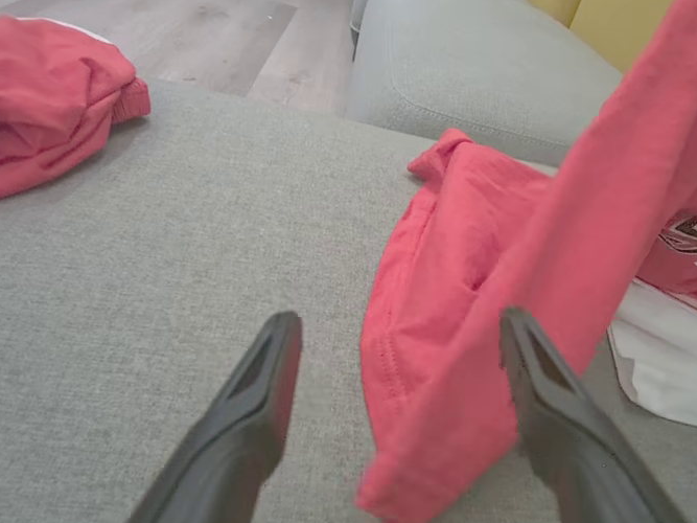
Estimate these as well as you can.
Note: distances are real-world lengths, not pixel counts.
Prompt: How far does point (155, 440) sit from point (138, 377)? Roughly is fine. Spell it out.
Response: Twenty-eight millimetres

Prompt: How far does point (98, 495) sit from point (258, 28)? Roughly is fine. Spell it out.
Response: One thousand nine hundred sixty millimetres

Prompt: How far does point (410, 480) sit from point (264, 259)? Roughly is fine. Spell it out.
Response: One hundred thirty-eight millimetres

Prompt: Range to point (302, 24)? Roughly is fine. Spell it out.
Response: Two thousand sixty-six millimetres

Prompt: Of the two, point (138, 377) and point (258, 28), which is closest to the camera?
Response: Point (138, 377)

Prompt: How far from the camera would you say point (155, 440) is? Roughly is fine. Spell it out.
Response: One hundred eighty-four millimetres

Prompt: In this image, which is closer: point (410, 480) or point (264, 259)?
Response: Point (410, 480)

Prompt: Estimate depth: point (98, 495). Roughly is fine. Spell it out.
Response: One hundred sixty-nine millimetres

